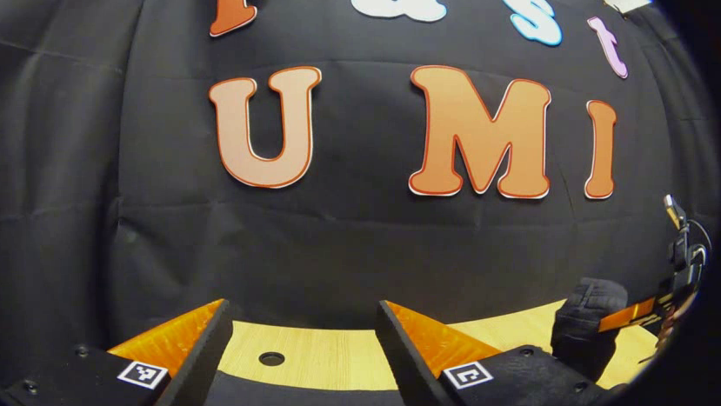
farther object (the tabletop at (270, 359) | the black cloth wall at (304, 236))	black cloth wall
the wooden table at (322, 360) distance from lens (centimetres)	49
direct distance pixel (283, 61)–the black cloth wall at (304, 236) (centimetres)	45
camera range to pixel (163, 84) (centimetres)	51
pixel (455, 52) depth estimate (centimetres)	48
pixel (283, 61) depth value (centimetres)	53
viewer distance to pixel (136, 165) (centimetres)	53
direct distance the wooden table at (322, 360)–pixel (136, 165) (centimetres)	69
